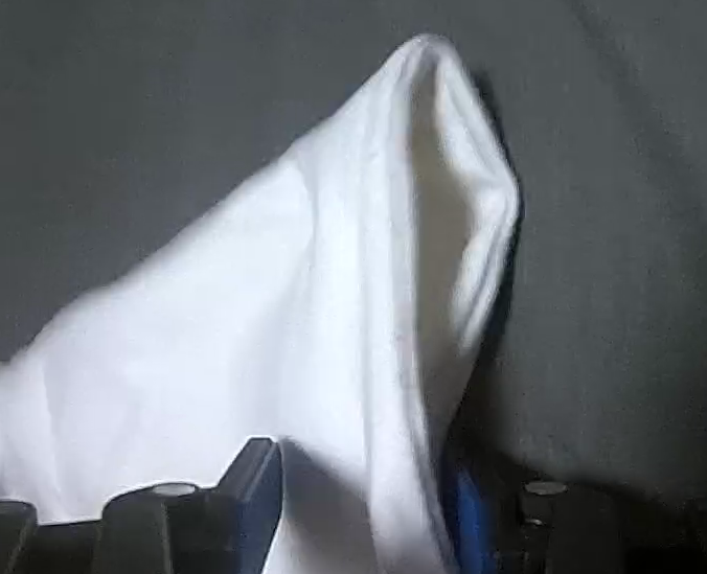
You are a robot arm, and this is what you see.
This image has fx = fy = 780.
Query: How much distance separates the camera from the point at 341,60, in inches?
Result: 7.6
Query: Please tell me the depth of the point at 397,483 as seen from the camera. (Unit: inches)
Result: 4.7
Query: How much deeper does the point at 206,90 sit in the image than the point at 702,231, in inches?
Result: 5.5
